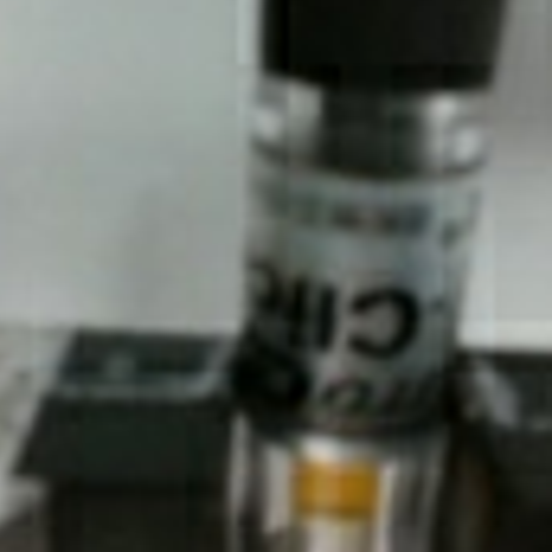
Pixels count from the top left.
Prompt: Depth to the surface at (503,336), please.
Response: 4.0 inches

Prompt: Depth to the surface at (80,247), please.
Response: 3.9 inches

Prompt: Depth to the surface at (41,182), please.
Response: 3.8 inches

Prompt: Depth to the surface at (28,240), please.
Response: 3.9 inches

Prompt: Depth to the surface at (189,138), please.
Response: 3.7 inches

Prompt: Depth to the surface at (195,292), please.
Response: 3.9 inches

